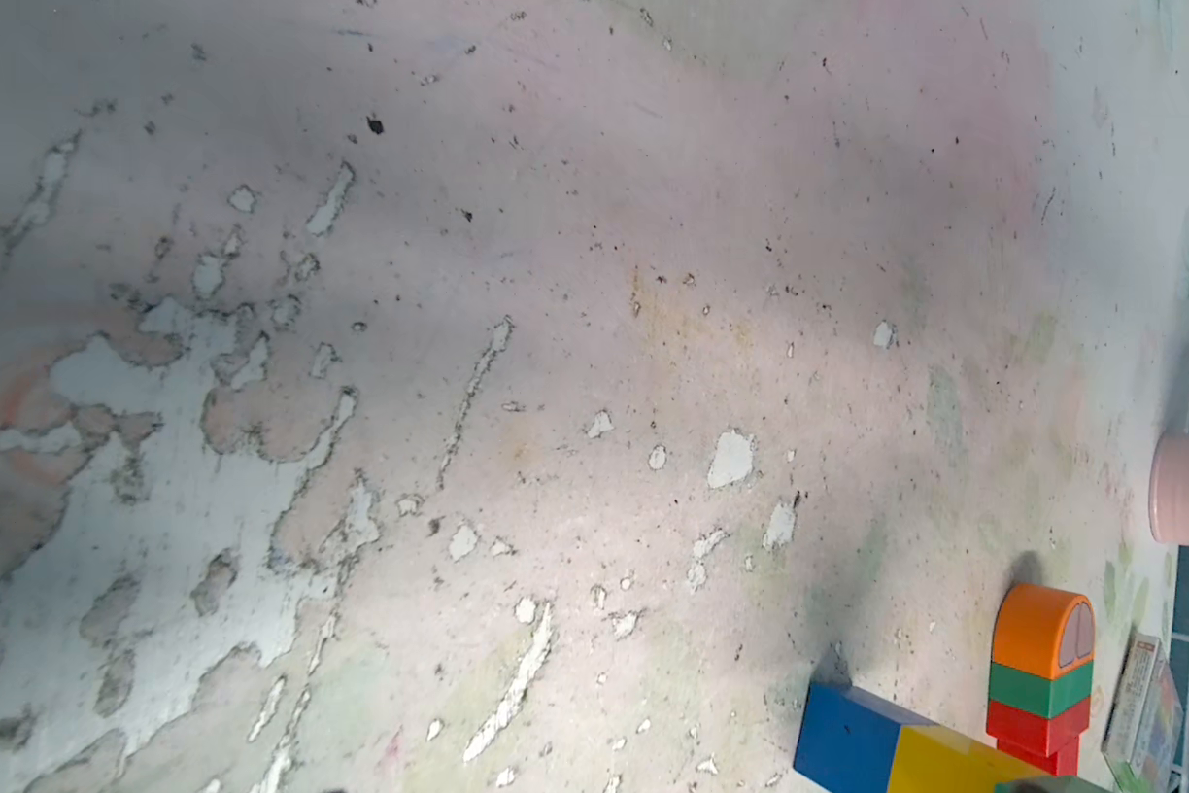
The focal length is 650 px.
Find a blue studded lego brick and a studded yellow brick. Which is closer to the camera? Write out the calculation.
Blue studded lego brick: at (851, 723), depth ≈ 23.9 cm
Studded yellow brick: at (948, 772), depth ≈ 21.2 cm
Comparison: 21.2 < 23.9
Answer: studded yellow brick
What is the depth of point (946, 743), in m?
0.216
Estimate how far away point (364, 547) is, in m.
0.147
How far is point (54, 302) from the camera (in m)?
0.112
